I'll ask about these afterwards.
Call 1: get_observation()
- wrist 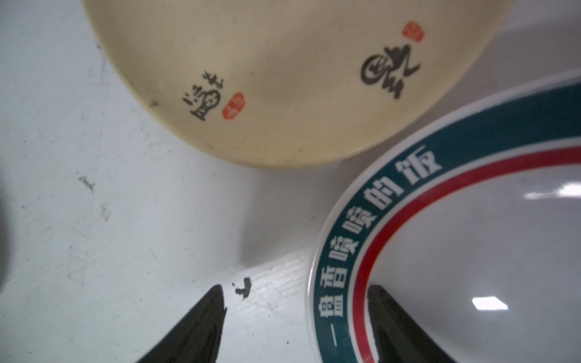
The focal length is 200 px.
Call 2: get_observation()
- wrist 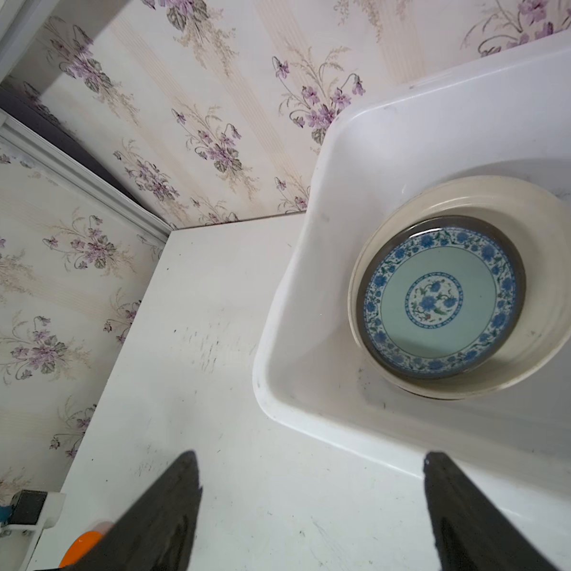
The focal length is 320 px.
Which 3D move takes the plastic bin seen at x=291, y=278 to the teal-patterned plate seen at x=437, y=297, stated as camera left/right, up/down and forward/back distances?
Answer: Right by 13.7 cm; down by 1.7 cm; forward by 0.5 cm
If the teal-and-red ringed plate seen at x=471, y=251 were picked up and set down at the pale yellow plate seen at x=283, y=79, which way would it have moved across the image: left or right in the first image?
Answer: Left
